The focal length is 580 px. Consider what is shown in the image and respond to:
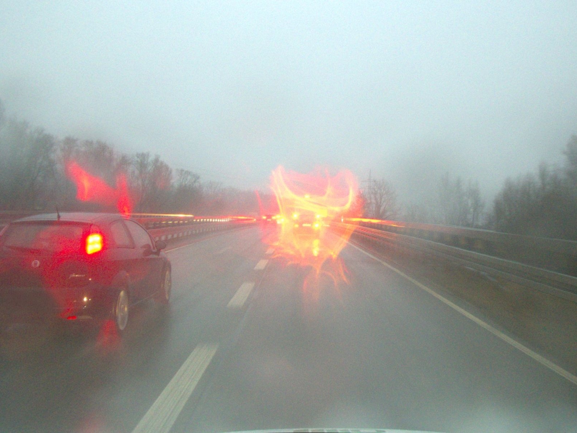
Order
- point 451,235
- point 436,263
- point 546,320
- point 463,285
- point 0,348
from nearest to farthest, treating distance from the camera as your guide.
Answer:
point 0,348
point 546,320
point 463,285
point 451,235
point 436,263

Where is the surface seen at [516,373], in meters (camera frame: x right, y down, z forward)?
(2.28, 1.49, 5.75)

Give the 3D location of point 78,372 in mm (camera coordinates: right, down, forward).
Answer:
(-2012, 1431, 5678)

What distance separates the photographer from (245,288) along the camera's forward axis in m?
11.4

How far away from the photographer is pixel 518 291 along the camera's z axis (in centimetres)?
1034

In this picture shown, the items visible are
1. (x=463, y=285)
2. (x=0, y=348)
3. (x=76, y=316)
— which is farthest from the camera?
(x=463, y=285)

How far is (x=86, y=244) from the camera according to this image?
19.8 feet

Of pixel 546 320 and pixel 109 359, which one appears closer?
pixel 109 359

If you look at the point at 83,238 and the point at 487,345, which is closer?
the point at 83,238

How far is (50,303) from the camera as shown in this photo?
18.4ft

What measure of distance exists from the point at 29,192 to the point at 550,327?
6.82 meters

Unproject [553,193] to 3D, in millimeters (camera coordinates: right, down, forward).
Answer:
(6491, -541, 14027)

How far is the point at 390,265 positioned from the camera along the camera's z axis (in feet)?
57.2

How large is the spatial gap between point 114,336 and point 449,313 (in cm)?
535

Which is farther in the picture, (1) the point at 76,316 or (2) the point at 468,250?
(2) the point at 468,250

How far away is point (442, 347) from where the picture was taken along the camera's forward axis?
6.68 m

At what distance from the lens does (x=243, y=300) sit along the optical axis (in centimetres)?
1006

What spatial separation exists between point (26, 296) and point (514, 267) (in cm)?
735

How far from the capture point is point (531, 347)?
687cm

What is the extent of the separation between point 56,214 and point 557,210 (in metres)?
13.6

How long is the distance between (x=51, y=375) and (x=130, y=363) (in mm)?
867

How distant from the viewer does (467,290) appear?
11.2 m

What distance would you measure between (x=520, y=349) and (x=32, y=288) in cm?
550
